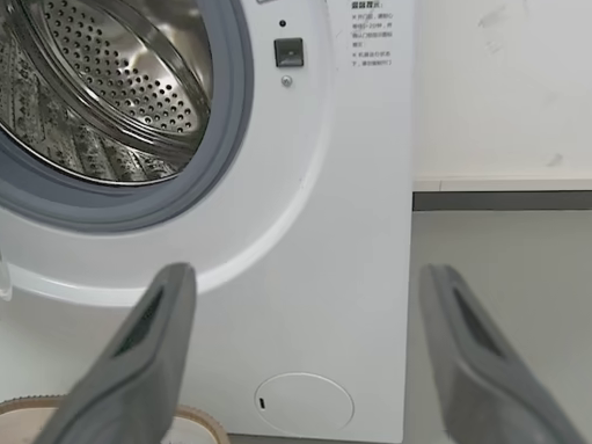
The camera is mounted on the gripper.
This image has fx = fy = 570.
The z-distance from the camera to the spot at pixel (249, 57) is 463 millimetres.
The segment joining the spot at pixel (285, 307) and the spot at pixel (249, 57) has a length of 242 millimetres.
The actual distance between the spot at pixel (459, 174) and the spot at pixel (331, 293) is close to 641 millimetres.
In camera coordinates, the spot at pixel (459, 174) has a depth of 1105 millimetres.
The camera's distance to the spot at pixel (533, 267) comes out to 976 millimetres.
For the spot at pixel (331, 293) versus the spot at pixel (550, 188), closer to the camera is the spot at pixel (331, 293).
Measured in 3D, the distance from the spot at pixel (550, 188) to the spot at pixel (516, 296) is 277 millimetres.
